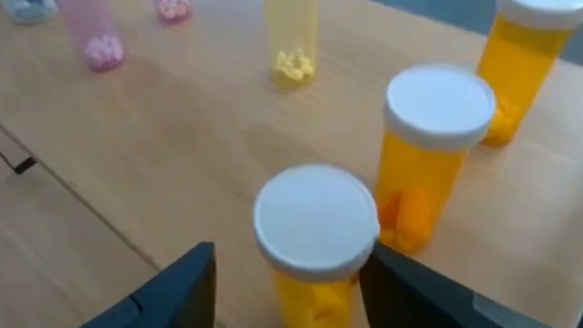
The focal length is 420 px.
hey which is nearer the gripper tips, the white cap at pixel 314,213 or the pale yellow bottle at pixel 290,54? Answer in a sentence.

Looking at the white cap at pixel 314,213 and the pale yellow bottle at pixel 290,54, the one closer to the robot's fingers is the white cap.

